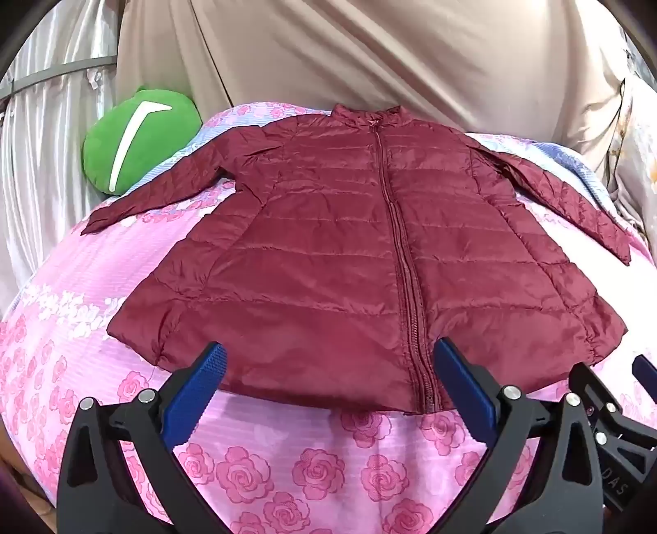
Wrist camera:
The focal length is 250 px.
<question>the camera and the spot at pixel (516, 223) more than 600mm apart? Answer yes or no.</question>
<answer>no</answer>
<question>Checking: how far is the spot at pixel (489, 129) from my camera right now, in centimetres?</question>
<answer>about 51.5cm</answer>
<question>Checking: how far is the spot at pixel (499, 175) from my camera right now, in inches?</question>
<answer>about 15.0in</answer>
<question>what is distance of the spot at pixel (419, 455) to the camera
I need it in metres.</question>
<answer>about 0.115m</answer>
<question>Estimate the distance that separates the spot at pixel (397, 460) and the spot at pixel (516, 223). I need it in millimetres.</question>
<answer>about 328mm</answer>
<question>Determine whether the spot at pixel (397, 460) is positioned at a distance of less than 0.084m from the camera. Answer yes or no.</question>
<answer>no</answer>
